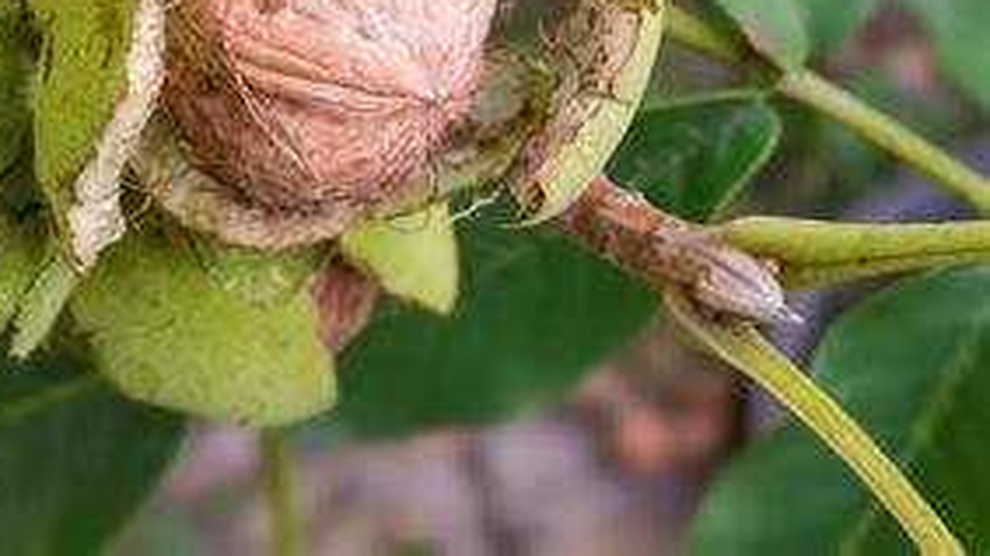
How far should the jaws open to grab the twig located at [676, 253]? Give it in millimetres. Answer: 7
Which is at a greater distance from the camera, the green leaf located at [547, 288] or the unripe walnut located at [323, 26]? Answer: green leaf
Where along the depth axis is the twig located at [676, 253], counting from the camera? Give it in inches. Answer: 14
